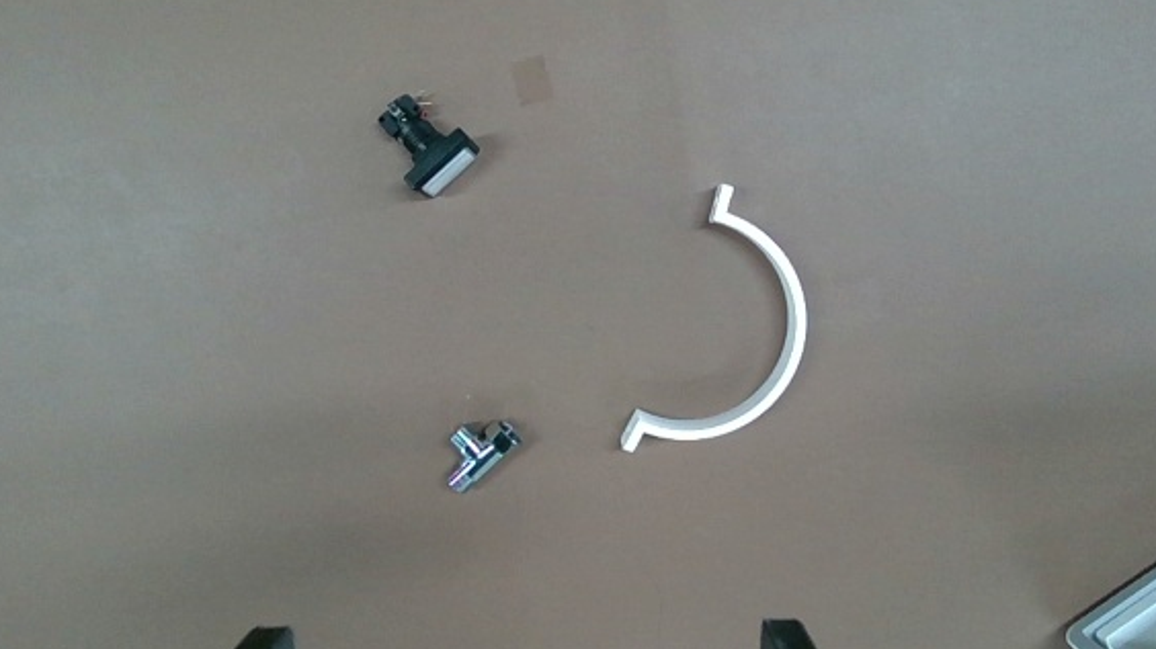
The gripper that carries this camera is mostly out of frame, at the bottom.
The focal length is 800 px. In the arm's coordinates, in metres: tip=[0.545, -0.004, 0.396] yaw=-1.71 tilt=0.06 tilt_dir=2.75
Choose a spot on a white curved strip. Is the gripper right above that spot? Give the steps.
White curved strip: at (646, 424)
Going straight down, the gripper lands at: (576, 349)
Gap right in the image ≈ 0.049 m
Gap up in the image ≈ -0.052 m
Image right, in the arm's axes = (cos(yaw), sin(yaw)) = (cos(-1.71), sin(-1.71)) = (-0.139, -0.990)
Image up, in the arm's axes = (-sin(yaw), cos(yaw)) = (0.990, -0.139)
Move = gap right × image right + gap up × image up = 0.049 × (-0.139, -0.990) + (-0.052) × (0.990, -0.139) = (-0.058, -0.041) m
Target = tip + move = (0.545, -0.004) + (-0.058, -0.041) = (0.487, -0.045) m
Distance to move = √((-0.058)² + (-0.041)²) = 0.071 m
Lined up (within 0.02 m)? 0.071 ≥ 0.02, so no
